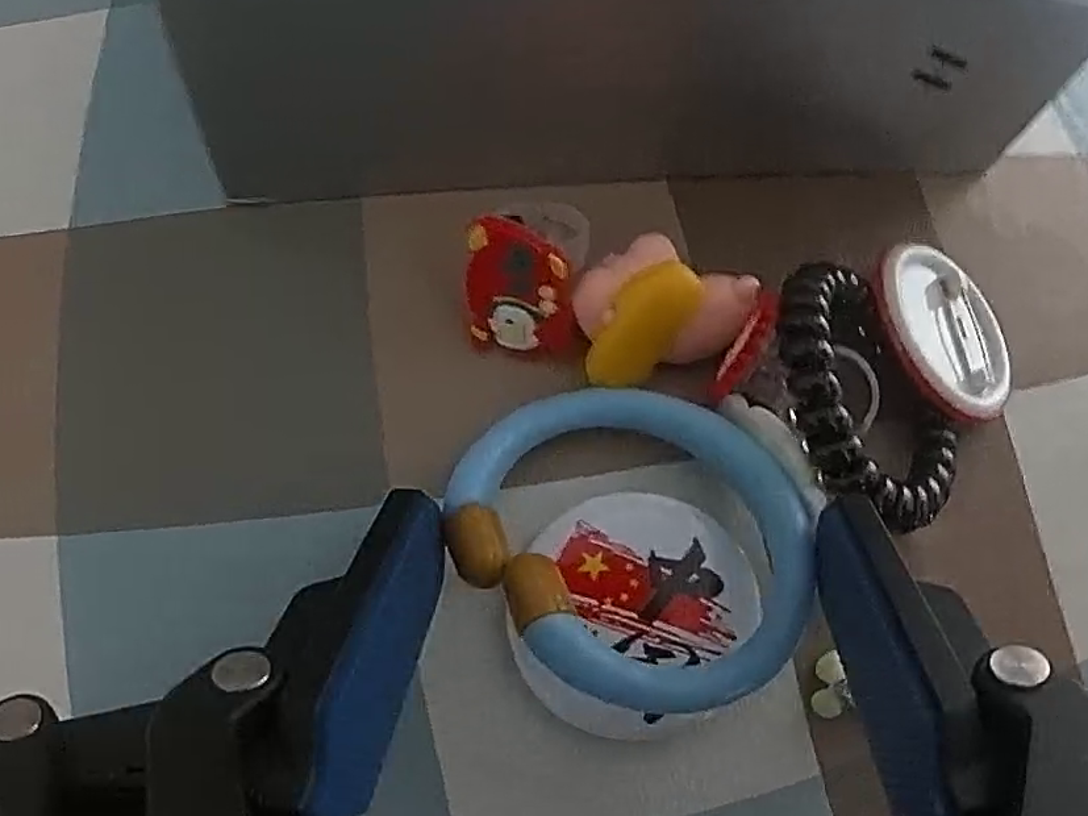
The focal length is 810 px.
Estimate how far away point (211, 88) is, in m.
0.12
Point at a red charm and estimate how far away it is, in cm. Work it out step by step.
Pixel: (512, 283)
Edges: (463, 283), (571, 286)
Size in pixels = √((571 − 463)² + (286 − 283)²) = 108 px
Real size ≈ 1.9 cm
Distance from the camera = focal length × real size / size in pixels = 810 × 1.9 / 108 = 14.2 cm
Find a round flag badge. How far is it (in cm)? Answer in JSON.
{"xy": [647, 600], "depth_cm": 12.7}
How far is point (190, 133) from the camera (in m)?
0.15
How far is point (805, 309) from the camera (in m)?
0.14
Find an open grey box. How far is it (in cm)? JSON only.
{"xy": [626, 73], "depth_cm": 13.5}
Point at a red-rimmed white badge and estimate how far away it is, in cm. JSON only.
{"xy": [942, 329], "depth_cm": 15.9}
